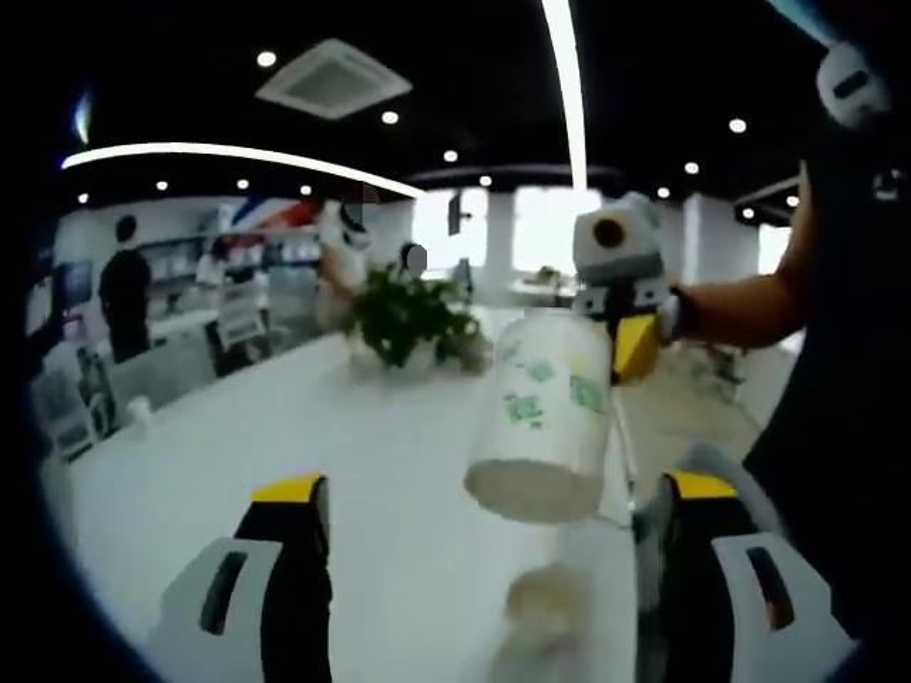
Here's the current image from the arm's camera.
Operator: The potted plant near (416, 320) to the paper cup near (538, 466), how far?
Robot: ~70.9 centimeters.
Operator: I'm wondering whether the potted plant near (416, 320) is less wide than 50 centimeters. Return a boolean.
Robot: True
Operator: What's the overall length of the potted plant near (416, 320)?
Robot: ~35.4 centimeters.
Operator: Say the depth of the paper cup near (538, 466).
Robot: ~10.7 centimeters.
